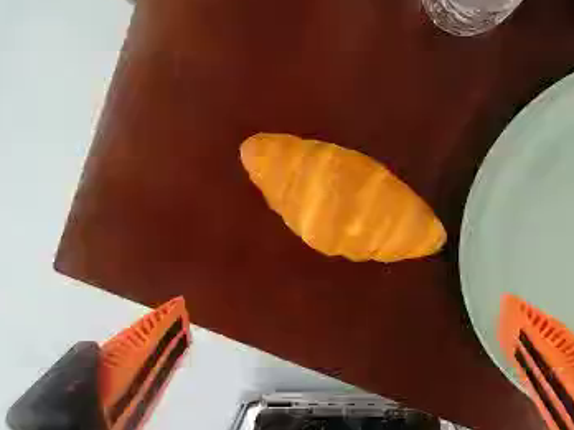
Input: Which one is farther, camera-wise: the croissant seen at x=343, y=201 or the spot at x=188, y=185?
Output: spot at x=188, y=185
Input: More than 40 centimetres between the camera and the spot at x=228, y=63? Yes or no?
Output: No
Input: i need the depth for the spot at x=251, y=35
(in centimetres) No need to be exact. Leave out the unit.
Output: 28
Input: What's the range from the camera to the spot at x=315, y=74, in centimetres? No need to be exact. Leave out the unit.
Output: 28
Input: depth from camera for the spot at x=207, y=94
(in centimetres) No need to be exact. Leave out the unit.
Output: 29
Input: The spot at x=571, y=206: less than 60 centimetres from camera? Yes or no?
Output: Yes
